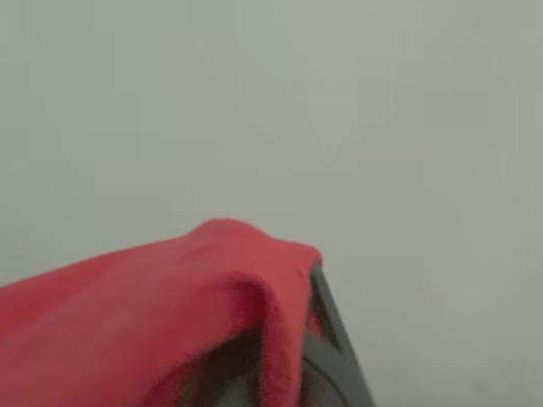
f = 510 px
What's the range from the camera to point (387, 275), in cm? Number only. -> 71.7
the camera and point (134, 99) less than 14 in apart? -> no
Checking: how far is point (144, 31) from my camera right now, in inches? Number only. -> 20.6
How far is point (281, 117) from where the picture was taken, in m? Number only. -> 0.596
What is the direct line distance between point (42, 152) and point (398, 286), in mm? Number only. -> 501
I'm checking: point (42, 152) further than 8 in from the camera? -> yes
